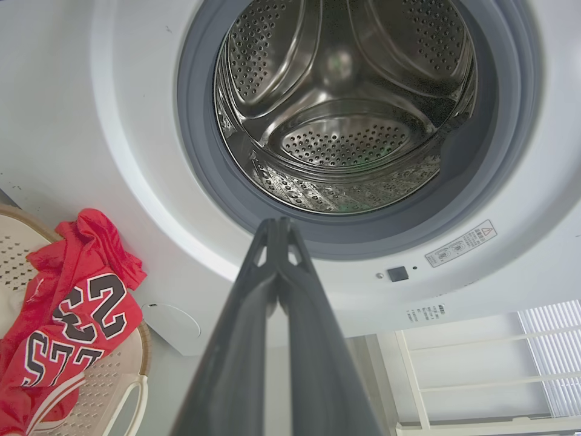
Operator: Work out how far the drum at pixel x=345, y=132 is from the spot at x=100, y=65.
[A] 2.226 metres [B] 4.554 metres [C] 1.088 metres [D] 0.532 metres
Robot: [D]
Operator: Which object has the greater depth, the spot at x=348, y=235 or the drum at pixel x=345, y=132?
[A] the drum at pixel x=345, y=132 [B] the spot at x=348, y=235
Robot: [A]
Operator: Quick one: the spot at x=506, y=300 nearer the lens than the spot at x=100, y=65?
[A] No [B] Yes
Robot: [A]
